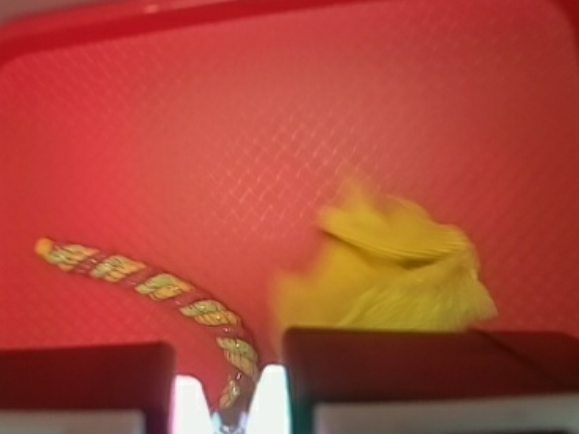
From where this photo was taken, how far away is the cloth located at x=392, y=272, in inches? About 12.0 inches.
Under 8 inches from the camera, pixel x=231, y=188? No.
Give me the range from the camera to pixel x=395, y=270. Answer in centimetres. About 30.4 centimetres.
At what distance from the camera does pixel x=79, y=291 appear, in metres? About 0.309 metres.
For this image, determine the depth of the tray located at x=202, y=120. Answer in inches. About 12.2 inches.
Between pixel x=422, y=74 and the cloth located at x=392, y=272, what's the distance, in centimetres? About 11.4 centimetres.
